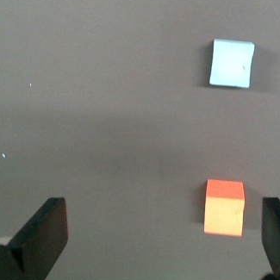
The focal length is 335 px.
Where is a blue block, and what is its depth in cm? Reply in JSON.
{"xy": [233, 64], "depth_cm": 50.2}
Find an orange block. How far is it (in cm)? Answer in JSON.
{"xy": [224, 208], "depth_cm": 51.8}
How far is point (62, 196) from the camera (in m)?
0.622
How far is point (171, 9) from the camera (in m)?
0.531
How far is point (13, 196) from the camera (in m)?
0.636
